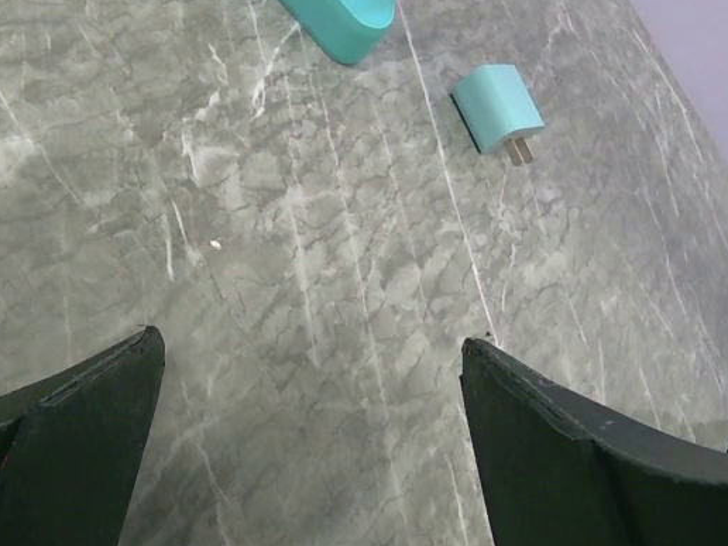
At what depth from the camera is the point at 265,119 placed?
239mm

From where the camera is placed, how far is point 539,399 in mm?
100

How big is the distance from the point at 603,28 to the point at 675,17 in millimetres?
138

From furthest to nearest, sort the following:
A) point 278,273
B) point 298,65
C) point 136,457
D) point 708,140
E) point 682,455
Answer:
point 708,140, point 298,65, point 278,273, point 136,457, point 682,455

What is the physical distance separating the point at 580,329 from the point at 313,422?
0.626ft

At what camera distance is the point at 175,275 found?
0.619 ft

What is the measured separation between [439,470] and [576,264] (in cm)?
17.8

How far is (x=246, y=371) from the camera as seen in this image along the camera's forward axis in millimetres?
192

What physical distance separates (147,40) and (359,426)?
0.175m

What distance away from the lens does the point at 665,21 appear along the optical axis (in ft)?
2.001

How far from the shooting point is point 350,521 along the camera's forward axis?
0.196m

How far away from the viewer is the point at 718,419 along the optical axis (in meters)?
0.386

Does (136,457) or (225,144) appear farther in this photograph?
(225,144)

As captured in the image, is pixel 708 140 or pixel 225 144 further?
pixel 708 140

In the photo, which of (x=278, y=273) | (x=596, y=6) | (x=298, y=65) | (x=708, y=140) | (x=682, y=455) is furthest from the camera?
(x=708, y=140)

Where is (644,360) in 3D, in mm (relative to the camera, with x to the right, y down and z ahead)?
(176, 55, 354)

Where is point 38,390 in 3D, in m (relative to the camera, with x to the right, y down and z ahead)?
(-0.060, 0.022, 0.098)

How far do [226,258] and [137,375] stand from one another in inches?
3.20

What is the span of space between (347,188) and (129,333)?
0.120m

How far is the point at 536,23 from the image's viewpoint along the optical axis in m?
0.442

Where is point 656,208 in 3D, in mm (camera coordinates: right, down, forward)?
(232, -51, 450)

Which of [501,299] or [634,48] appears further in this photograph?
[634,48]

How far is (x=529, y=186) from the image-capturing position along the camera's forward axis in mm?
347
